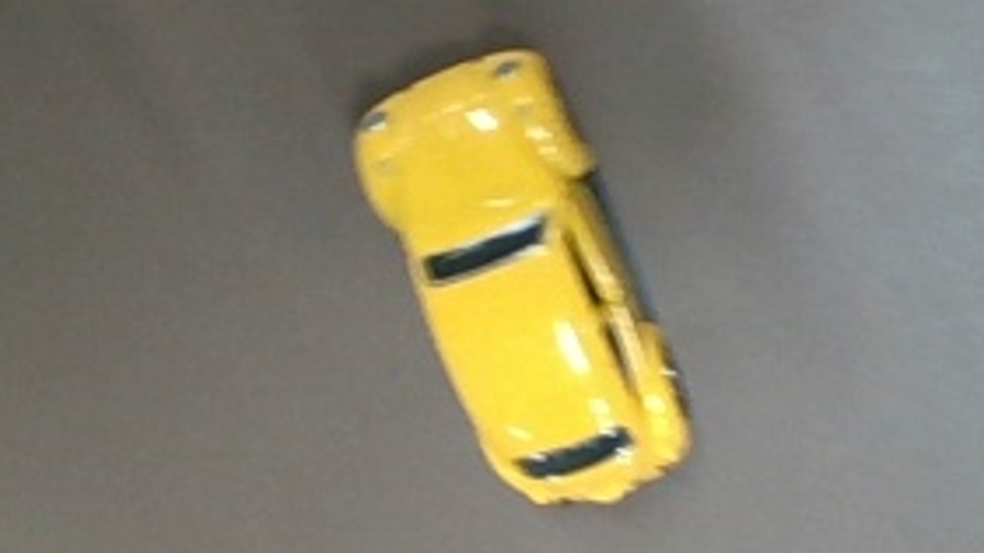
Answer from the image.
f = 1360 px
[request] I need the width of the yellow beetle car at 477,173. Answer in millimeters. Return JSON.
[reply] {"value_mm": 47}
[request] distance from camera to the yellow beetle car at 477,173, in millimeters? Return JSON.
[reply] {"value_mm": 281}
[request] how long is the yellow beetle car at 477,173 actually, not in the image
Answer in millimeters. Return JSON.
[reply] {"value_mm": 101}
